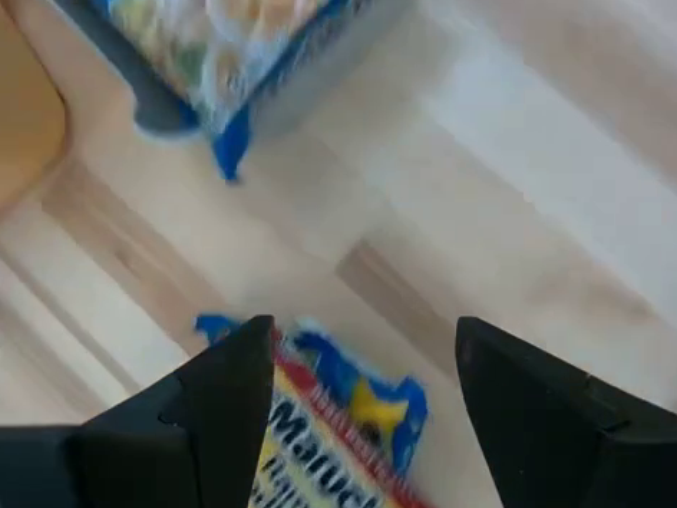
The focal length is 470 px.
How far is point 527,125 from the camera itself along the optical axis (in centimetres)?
19.4

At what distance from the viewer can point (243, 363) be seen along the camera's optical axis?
0.263 ft

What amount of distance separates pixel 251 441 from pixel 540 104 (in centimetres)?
17.3

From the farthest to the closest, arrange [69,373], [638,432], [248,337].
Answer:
[69,373], [248,337], [638,432]

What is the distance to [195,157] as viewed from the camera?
0.728 feet

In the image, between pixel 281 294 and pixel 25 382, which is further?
pixel 25 382

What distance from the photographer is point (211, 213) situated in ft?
0.716

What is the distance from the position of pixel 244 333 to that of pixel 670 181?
179 mm

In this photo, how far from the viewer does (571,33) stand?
18.8 centimetres

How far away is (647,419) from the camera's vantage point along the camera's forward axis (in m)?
0.063

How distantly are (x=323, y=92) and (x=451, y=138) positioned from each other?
60 mm

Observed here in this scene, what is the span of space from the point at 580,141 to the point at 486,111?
0.039m

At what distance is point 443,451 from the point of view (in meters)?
0.211

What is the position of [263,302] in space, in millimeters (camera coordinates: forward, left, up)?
(221, 35, -23)

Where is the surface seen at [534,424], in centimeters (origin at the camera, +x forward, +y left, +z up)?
(7.5, -3.1, -2.7)

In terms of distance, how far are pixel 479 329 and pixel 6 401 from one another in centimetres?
27.4

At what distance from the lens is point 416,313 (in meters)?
0.209

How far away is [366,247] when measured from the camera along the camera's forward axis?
211 millimetres

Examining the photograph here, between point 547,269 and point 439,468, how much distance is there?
101mm

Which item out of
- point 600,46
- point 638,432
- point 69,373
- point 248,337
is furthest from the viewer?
point 69,373

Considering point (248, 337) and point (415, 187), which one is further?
point (415, 187)

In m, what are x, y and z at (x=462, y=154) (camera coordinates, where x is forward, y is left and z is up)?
(0.200, -0.052, 0.042)
